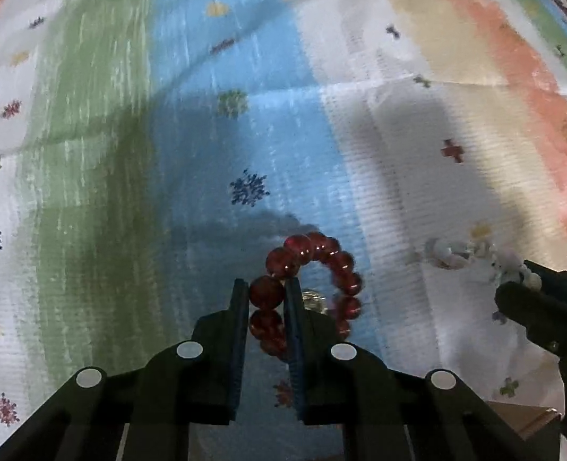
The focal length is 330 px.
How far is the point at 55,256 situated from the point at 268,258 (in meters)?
0.134

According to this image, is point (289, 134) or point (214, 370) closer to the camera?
point (214, 370)

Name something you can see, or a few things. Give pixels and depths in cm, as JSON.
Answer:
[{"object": "striped cloth", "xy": [131, 83], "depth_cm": 19.7}]

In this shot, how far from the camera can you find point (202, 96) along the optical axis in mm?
197

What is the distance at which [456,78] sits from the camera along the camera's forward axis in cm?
22.1

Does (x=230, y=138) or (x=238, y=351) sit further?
(x=230, y=138)

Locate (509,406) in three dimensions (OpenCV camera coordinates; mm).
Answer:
(155, 122, 159)

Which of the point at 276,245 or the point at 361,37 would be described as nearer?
the point at 276,245

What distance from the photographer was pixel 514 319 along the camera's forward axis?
4.41 inches

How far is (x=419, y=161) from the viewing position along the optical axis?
0.646 ft

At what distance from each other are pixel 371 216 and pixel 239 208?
0.076 m

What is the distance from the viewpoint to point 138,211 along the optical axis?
6.93 inches

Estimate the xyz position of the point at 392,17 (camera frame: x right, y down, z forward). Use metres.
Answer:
(0.099, -0.185, 0.232)

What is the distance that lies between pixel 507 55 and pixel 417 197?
0.228m

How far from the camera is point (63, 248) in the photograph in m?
0.163

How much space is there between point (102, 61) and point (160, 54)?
0.161ft

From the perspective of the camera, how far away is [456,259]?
0.183 m

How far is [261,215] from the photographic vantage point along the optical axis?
0.182 m
